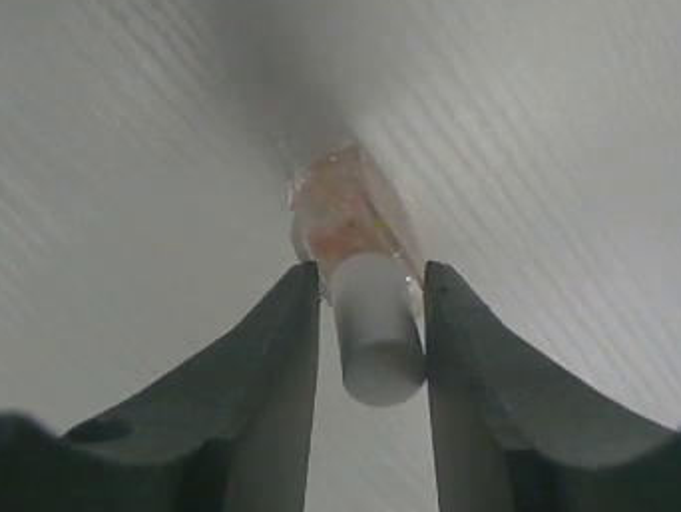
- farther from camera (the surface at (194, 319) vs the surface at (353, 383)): The surface at (194, 319).
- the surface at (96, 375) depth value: 215 millimeters.
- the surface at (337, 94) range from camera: 179 millimeters.
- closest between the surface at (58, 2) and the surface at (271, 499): The surface at (271, 499).
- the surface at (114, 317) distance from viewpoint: 206 millimeters.
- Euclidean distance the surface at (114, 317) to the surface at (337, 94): 83 millimeters.
